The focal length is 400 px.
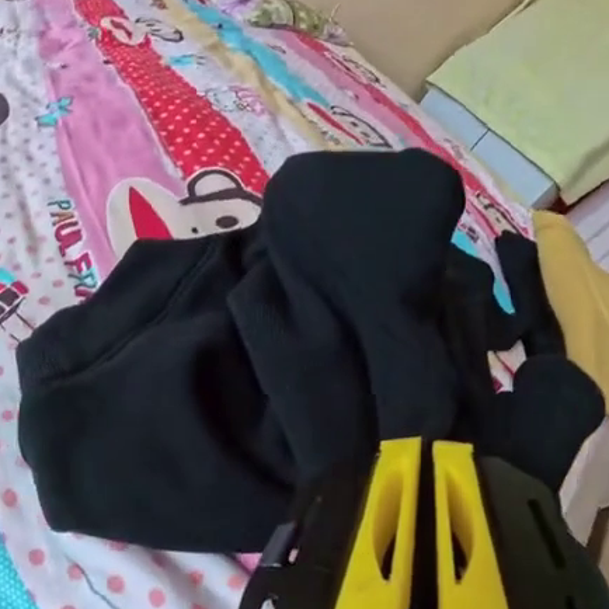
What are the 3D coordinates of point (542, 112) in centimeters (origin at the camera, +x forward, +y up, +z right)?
(171.4, 104.9, 104.9)

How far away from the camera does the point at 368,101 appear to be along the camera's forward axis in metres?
1.020

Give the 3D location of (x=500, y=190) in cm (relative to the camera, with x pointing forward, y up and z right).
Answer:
(102.4, 34.6, 50.2)

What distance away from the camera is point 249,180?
48.7cm

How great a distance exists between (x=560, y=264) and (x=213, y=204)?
51.6 centimetres

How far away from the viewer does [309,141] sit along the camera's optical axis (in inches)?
24.78

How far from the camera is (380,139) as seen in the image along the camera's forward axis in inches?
32.89

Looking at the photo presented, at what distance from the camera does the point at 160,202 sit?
403mm

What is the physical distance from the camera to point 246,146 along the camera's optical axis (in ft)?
1.776

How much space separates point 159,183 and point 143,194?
0.029 metres

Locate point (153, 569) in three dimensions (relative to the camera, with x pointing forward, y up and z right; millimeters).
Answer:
(168, -121, -85)

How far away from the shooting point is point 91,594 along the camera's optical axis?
0.492 feet

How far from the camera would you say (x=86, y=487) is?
0.572 feet

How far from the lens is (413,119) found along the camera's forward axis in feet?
3.590

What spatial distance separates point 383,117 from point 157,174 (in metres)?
0.713
